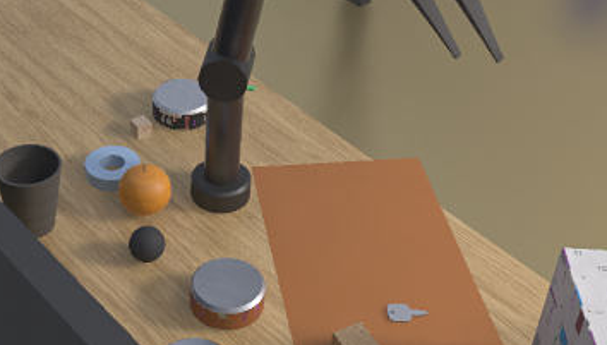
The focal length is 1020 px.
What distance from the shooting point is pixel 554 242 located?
2335mm

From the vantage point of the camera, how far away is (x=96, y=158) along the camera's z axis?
4.352 feet

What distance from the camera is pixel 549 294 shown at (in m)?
1.099

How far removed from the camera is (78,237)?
1240mm

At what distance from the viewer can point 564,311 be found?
104.8cm

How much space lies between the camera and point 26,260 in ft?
1.804

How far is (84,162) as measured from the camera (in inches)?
53.10
